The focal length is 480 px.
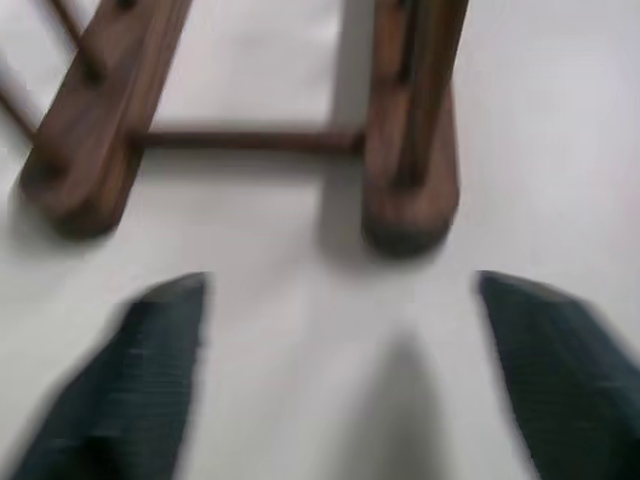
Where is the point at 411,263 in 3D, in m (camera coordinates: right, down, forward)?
(0.024, 0.006, 0.125)

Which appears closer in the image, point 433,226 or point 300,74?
point 433,226

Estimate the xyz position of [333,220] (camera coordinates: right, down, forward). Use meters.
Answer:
(0.004, -0.005, 0.133)

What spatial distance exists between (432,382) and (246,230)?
0.203 ft

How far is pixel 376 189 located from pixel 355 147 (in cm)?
2.4

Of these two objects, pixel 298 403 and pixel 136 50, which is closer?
pixel 298 403

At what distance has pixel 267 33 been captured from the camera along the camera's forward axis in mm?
179

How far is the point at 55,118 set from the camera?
0.481 feet

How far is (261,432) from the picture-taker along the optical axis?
102 millimetres

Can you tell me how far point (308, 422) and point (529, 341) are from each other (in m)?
0.049

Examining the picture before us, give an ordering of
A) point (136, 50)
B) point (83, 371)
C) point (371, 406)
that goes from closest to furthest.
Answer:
point (83, 371) < point (371, 406) < point (136, 50)

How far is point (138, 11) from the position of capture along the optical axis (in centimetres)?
17.2

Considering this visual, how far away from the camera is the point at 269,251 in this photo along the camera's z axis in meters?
0.127

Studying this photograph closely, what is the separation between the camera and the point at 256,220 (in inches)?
5.26

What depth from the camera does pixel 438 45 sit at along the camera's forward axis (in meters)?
0.093

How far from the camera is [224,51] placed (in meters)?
0.176

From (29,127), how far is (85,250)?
0.036 metres

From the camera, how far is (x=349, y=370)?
0.360 feet

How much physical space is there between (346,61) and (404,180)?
0.215 feet

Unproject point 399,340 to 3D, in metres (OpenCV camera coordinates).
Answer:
(0.019, 0.024, 0.113)

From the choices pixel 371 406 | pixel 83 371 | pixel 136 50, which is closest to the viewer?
pixel 83 371

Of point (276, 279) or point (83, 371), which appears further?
point (276, 279)

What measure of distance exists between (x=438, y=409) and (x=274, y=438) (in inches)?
1.41
